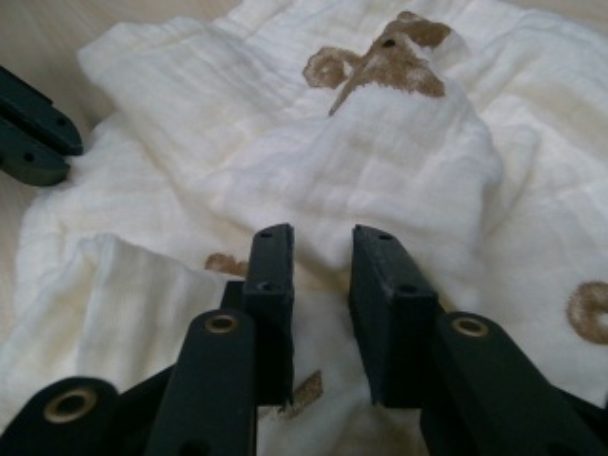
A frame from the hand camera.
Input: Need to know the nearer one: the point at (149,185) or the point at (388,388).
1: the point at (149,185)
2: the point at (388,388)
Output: 2
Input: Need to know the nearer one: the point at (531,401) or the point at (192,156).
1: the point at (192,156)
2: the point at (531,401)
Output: 2
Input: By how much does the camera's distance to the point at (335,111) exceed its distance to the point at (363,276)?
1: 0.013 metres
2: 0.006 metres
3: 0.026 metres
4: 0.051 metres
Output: 4
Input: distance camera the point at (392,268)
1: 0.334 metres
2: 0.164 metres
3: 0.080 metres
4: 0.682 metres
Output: 3
